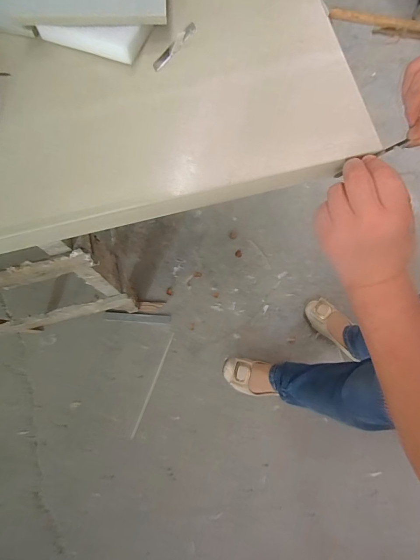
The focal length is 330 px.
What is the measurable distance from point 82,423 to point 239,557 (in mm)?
593

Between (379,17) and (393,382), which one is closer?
(393,382)

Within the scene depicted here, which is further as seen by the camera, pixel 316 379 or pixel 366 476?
pixel 366 476

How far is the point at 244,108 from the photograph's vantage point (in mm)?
328

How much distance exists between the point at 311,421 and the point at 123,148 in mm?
955

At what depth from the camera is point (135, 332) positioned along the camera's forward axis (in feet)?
3.424

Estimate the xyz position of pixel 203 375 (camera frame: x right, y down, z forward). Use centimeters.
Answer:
(-2.0, 29.5, 101.9)

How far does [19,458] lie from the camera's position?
3.165 feet

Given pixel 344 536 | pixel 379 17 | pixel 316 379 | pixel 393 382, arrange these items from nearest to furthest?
pixel 393 382
pixel 316 379
pixel 344 536
pixel 379 17

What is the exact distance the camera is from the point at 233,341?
1.040 m

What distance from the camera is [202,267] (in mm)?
1092

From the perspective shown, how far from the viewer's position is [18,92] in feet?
1.101

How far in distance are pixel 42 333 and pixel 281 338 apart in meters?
0.748

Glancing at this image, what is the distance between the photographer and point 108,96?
333mm

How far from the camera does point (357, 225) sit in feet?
0.979

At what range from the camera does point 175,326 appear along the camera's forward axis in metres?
1.052

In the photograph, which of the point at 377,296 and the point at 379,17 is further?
the point at 379,17

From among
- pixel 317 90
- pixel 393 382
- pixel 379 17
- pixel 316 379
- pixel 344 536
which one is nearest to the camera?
pixel 393 382

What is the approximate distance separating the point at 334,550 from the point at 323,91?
114.6 cm

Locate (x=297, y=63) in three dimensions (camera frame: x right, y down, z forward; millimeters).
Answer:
(91, -226, 344)

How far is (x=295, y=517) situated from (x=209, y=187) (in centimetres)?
102.9

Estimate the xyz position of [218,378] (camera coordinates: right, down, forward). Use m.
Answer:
(0.025, 0.302, 1.015)

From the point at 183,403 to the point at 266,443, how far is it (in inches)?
10.68
